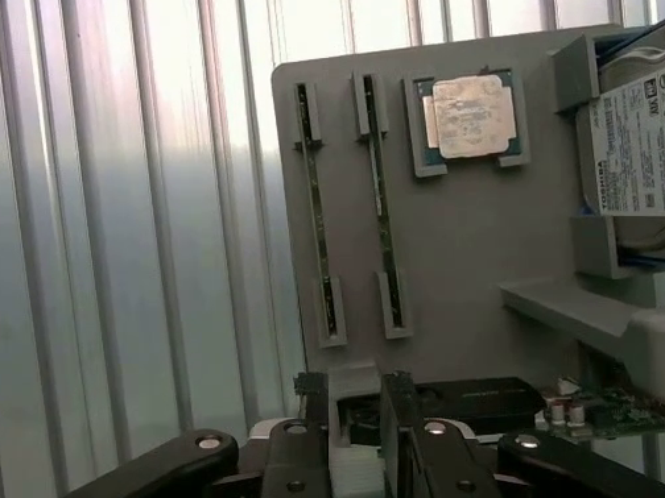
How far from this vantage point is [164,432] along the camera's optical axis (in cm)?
31.2

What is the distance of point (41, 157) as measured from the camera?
0.301m

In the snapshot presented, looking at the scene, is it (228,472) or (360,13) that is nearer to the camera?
(228,472)

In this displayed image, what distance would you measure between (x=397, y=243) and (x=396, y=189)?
0.101 feet

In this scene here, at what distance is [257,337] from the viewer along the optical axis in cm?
31.0

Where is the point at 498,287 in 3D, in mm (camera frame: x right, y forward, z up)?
(96, 302, -22)

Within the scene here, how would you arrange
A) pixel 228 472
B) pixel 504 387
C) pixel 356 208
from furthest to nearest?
pixel 356 208 → pixel 504 387 → pixel 228 472

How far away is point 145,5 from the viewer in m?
0.297

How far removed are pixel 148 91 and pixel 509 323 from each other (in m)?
0.251

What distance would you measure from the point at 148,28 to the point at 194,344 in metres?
0.189

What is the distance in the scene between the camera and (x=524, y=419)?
0.233m

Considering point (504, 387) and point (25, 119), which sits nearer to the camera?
point (504, 387)

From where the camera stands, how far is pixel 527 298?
0.271 metres

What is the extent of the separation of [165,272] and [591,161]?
0.812ft

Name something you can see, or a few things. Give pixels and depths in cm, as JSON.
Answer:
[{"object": "CPU", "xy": [473, 120], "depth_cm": 28.2}]

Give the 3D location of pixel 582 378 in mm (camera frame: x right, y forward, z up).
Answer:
(146, 304, -76)

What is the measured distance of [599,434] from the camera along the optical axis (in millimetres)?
232

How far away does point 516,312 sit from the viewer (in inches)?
11.91
